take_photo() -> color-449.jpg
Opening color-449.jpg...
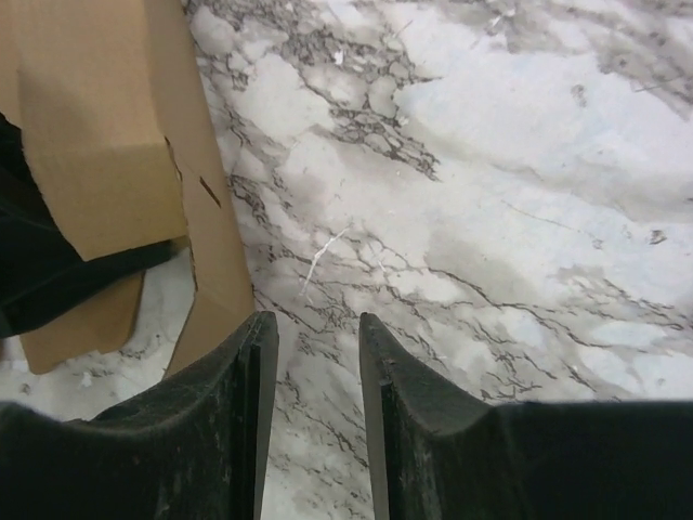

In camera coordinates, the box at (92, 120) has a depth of 15.9 cm.
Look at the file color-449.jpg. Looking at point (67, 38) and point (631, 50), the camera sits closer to point (67, 38).
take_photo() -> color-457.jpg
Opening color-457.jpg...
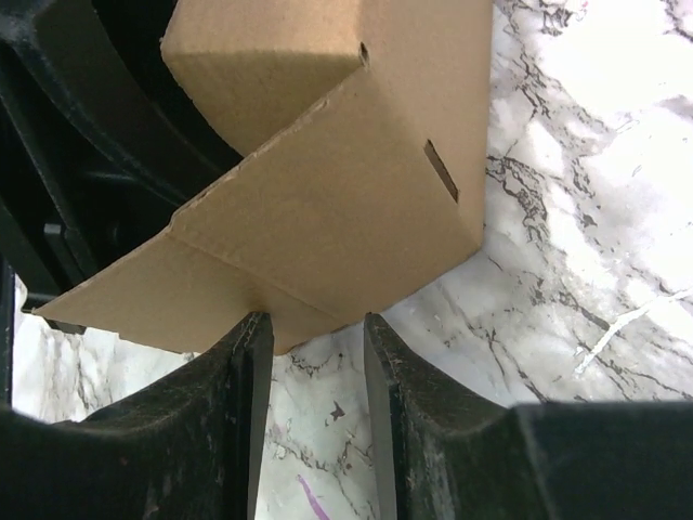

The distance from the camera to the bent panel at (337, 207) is 11.4 cm.
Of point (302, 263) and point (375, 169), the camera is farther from point (302, 263).
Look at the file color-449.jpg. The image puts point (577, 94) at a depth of 23.8 cm.
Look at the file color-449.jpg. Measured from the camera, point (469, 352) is 21.7 cm away.
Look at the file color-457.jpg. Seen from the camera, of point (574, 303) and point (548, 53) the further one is point (548, 53).
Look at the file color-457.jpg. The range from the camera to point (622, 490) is 3.0 cm.
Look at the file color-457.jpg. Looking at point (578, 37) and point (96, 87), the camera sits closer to point (96, 87).
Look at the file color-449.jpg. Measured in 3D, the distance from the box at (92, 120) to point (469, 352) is 17.9 cm.
